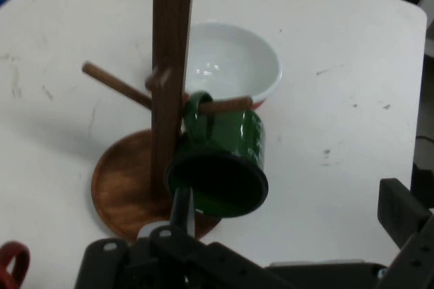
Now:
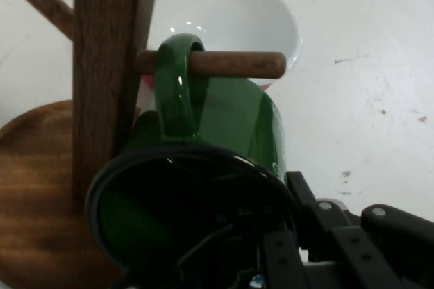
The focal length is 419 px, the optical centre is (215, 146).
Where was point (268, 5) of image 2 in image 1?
[259, 46]
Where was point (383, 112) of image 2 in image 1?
[355, 105]
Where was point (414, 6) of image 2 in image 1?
[382, 19]
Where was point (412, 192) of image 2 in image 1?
[376, 159]
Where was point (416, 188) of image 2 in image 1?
[379, 156]
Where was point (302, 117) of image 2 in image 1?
[293, 116]
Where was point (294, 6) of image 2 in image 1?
[283, 36]
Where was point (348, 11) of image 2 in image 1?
[327, 32]
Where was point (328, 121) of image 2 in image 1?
[312, 118]
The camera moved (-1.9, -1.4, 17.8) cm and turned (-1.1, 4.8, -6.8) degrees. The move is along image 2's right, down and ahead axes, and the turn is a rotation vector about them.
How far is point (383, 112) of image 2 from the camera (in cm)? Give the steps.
Same point in image 1: (355, 105)
Lens distortion: small
Without the rotation = (355, 105) rotated by (1.1, -4.8, 6.8) degrees = (321, 112)
Parallax in x = 321 - 383 = -62 px
Pixels from centre = 321 - 215 = 106 px
Depth = (focal length * move right - pixels from centre * move ahead) / parallax = (419 * (-1.9) - 106 * 17.8) / (-62) = (-796.1 - 1886.8) / (-62) = -2682.9 / (-62) = 43.3 cm
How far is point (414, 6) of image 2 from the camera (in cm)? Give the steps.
Same point in image 1: (382, 19)
Lens distortion: small
Without the rotation = (382, 19) rotated by (1.1, -4.8, 6.8) degrees = (357, 32)
Parallax in x = 357 - 414 = -57 px
Pixels from centre = 357 - 215 = 142 px
Depth = (focal length * move right - pixels from centre * move ahead) / parallax = (419 * (-1.9) - 142 * 17.8) / (-57) = (-796.1 - 2527.6) / (-57) = -3323.7 / (-57) = 58.3 cm
